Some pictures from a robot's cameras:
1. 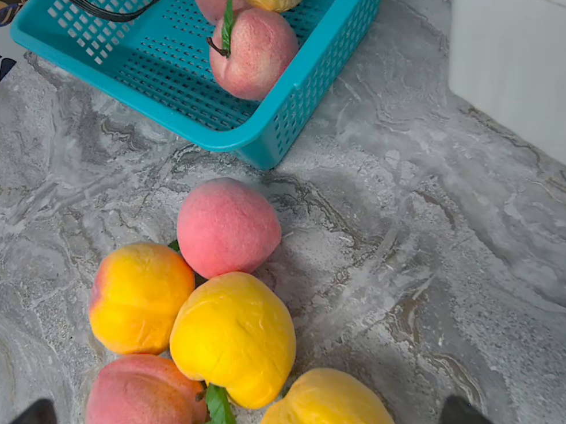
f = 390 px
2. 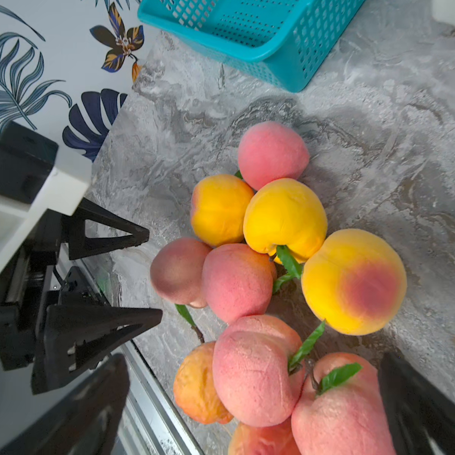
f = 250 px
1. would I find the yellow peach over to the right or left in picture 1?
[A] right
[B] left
B
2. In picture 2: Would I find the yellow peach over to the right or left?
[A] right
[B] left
A
